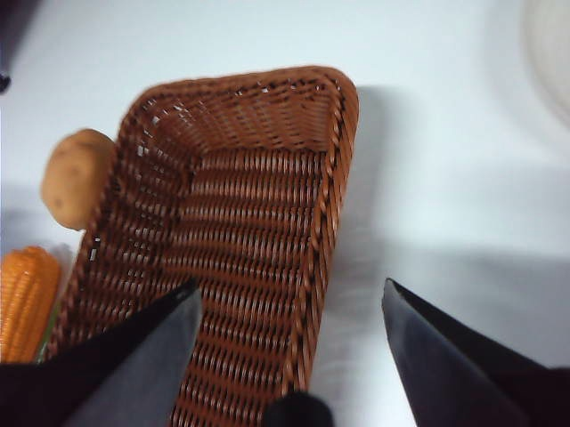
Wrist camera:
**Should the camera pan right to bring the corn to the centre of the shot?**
No

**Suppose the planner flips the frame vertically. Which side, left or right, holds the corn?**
Left

